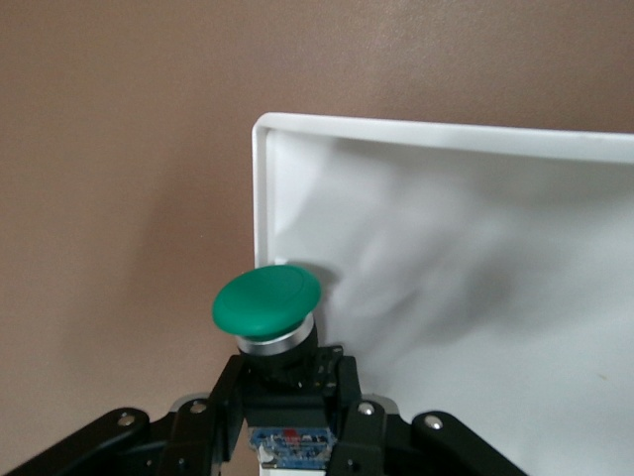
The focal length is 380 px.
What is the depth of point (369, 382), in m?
0.243
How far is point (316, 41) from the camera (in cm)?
19.1
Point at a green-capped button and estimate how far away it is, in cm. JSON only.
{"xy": [267, 301], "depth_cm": 13.0}
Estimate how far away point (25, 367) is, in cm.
32.3
